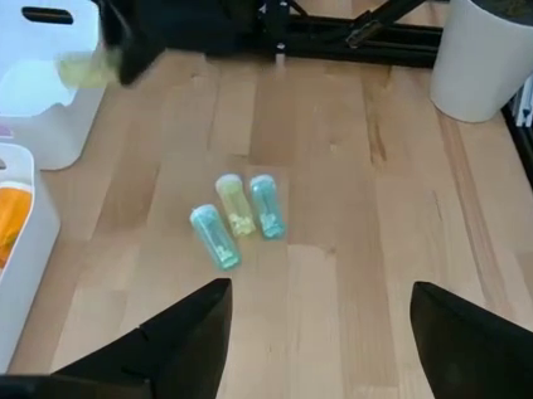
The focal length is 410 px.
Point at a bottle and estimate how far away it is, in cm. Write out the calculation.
Pixel: (263, 186)
Edge pixels: (260, 175), (275, 239)
Apparent size = √((275 - 260)² + (239 - 175)²) = 66 px
Physical size ≈ 6.7 cm
Distance from the camera = focal length × physical size / apparent size = 410 × 6.7 / 66 = 41.6 cm
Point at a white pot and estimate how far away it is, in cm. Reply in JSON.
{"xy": [493, 49], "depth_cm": 43.4}
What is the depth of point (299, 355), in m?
0.344
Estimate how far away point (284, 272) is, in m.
0.385
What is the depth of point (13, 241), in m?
0.342
